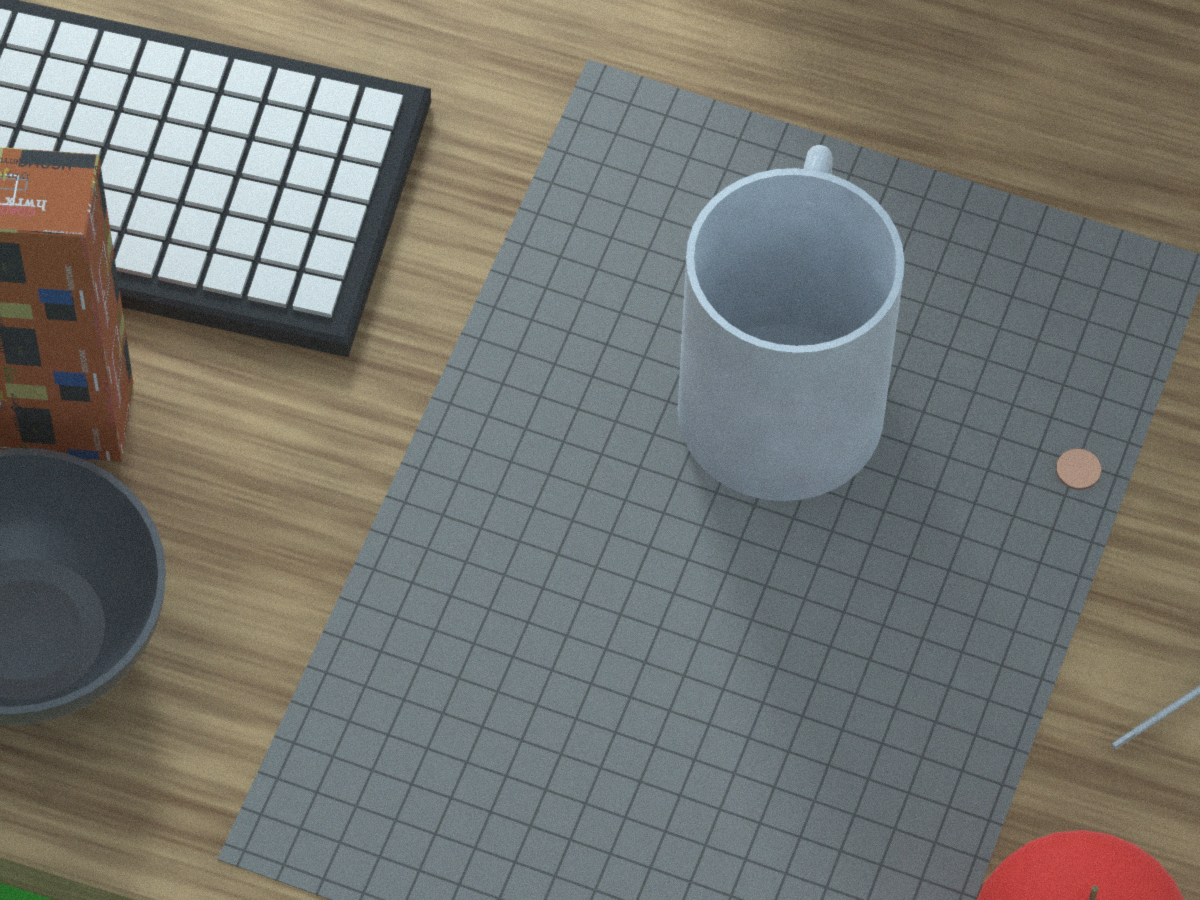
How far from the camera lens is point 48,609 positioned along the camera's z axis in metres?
1.75

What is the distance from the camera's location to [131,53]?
1.87 metres

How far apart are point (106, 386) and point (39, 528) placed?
0.217 ft

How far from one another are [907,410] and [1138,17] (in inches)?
8.79

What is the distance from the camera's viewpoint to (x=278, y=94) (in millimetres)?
1859

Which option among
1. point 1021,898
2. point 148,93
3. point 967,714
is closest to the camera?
point 1021,898

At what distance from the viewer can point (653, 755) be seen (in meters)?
1.73

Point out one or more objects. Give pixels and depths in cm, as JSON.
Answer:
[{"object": "mug", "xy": [794, 292], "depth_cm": 179.8}]

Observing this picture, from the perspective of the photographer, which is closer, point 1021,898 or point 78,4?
point 1021,898

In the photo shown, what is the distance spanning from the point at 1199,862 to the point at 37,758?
449 millimetres

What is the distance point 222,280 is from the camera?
5.948ft

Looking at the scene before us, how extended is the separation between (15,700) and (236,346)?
18.3 cm

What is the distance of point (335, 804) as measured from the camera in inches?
67.47

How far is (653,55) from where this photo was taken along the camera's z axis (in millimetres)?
1892

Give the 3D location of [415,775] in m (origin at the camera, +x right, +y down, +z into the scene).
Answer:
(-0.071, 0.126, 1.720)

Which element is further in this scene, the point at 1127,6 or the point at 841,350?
the point at 1127,6

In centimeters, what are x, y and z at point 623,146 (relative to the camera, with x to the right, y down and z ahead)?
(1.0, -12.7, 186.8)

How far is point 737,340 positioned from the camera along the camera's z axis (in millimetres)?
1690
